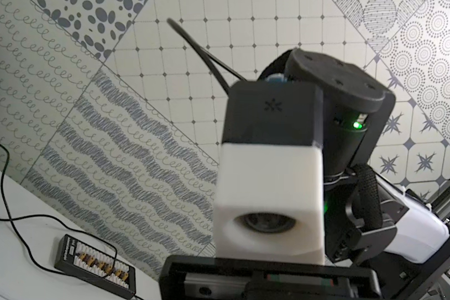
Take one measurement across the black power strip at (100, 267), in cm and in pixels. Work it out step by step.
Actual span ≈ 14.1 cm
Edge pixels: (58, 250), (135, 282)
Apparent span = √((135 - 58)² + (282 - 250)²) = 83 px
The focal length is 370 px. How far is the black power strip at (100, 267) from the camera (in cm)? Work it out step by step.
Depth = focal length · actual span / apparent span = 370 · 14.1 / 83 = 62.9 cm
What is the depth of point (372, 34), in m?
0.679
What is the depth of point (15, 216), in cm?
61.2
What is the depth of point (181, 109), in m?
0.694
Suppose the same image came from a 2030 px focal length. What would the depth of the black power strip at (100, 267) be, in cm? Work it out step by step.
Depth = focal length · actual span / apparent span = 2030 · 14.1 / 83 = 344.9 cm
